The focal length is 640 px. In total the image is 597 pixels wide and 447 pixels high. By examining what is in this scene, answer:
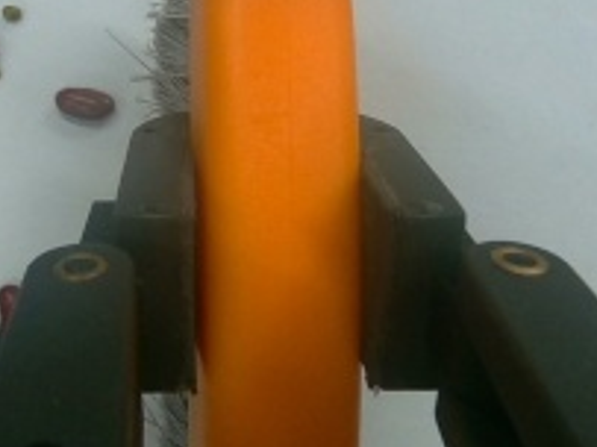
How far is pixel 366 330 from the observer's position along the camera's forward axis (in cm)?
8.5

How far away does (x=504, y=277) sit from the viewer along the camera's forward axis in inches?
2.89

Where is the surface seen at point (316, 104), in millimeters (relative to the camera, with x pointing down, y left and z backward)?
(-14, -2, -77)

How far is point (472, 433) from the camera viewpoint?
74 mm

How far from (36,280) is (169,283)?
1.5cm

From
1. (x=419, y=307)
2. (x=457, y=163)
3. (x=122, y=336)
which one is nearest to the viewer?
(x=122, y=336)

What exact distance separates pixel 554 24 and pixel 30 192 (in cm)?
17.2

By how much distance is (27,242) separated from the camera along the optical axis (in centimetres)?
16.0

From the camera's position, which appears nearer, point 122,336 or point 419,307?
point 122,336

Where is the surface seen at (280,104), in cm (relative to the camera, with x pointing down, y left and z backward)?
(-1.4, 0.2, -7.6)

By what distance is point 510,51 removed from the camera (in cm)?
20.8

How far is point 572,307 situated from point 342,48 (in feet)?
0.124

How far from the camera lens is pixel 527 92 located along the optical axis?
0.206 meters

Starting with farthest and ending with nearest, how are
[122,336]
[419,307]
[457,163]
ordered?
[457,163] > [419,307] > [122,336]

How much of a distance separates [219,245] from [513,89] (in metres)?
0.152

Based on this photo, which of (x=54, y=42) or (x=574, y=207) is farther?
(x=574, y=207)

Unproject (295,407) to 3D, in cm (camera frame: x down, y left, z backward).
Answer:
(2.3, 0.1, -8.2)

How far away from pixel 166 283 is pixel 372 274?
0.085 feet

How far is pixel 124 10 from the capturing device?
0.594 feet

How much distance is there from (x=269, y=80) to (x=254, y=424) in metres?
0.042

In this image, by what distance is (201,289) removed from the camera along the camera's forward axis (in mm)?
83

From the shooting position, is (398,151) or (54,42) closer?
(398,151)

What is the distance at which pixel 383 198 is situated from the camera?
0.080 metres
